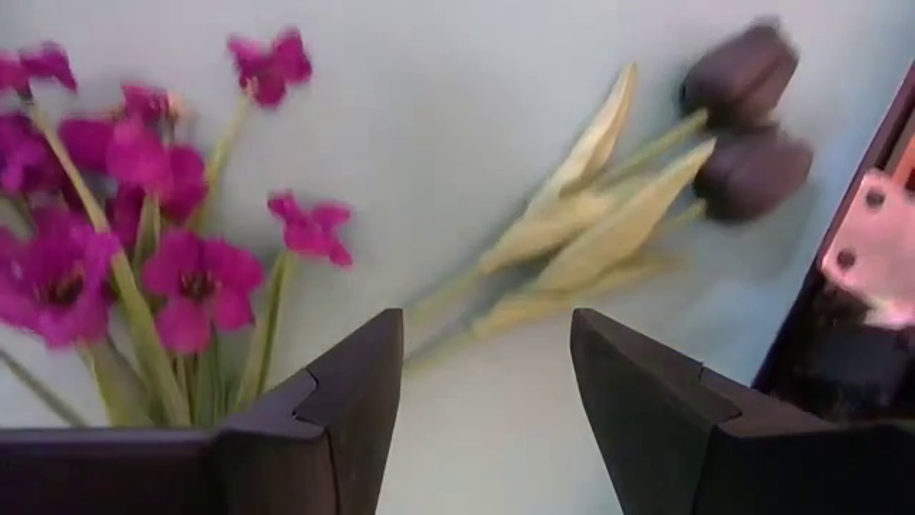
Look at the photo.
Question: how much do we shift the wrist sideways to center the fingers on the loose magenta flower @ x=145, y=243
Answer in centimeters.
Answer: left: 11.2 cm

Question: wrist view, how much up or down to line the jaws with the loose magenta flower @ x=145, y=243, in centimeters?
Answer: up: 0.6 cm

Question: Would the hand remain short of the loose magenta flower @ x=145, y=243 following a 2 cm forward move along its axis?
Answer: yes

